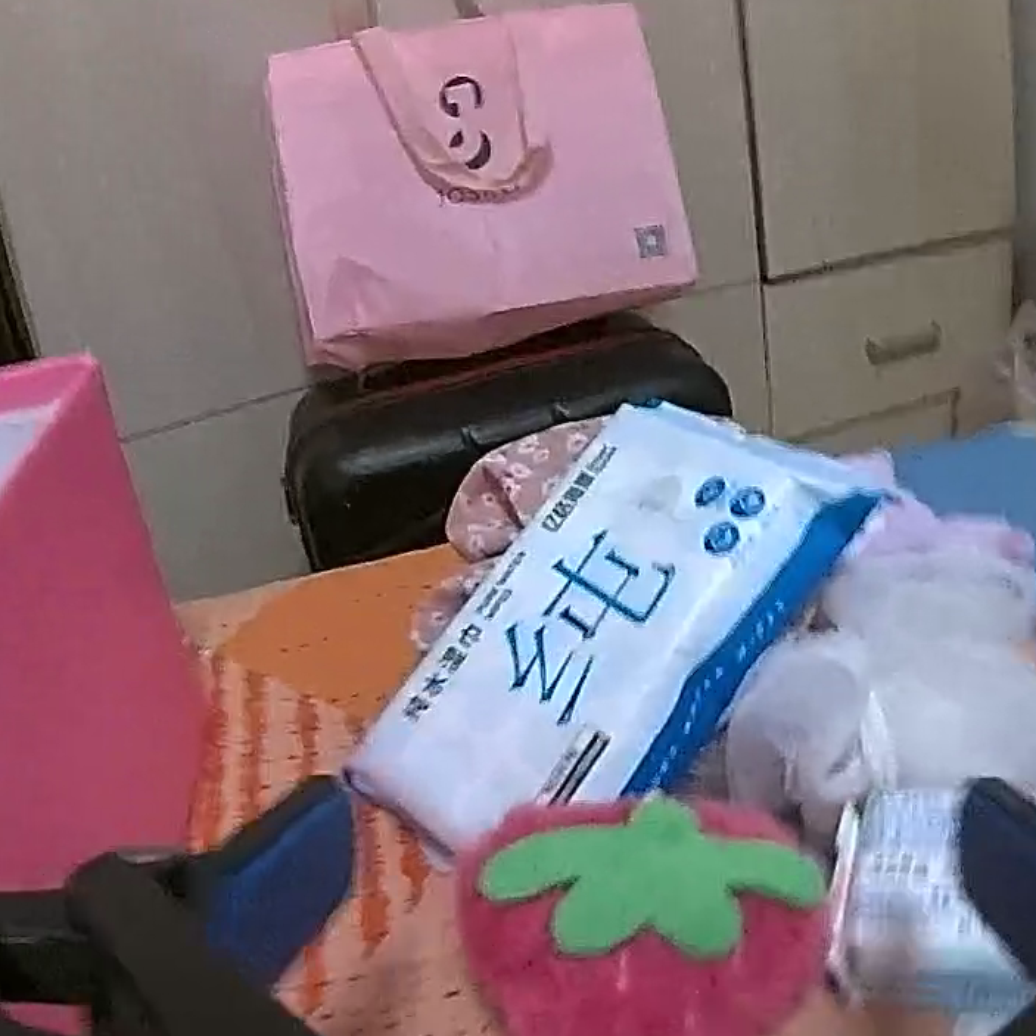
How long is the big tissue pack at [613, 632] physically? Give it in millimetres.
~113 mm
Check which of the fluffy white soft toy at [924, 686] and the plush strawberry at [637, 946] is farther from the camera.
the fluffy white soft toy
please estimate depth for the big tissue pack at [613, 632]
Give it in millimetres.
~231 mm
